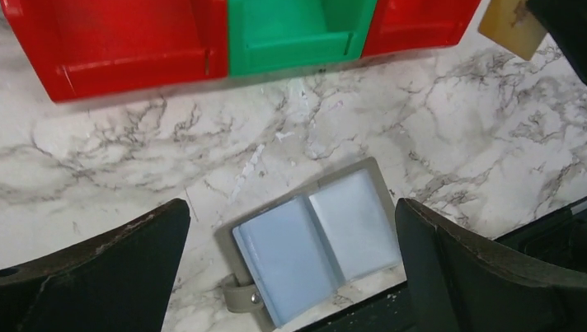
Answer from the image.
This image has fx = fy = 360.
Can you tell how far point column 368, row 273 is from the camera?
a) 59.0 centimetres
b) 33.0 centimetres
b

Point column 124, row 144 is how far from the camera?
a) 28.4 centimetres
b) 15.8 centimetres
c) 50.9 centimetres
a

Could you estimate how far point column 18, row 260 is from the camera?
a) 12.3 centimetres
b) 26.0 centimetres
b

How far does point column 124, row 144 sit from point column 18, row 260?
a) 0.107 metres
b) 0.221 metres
a

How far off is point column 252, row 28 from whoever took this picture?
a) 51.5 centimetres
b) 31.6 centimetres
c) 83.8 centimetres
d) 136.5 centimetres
b

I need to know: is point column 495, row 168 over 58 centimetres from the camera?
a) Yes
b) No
b

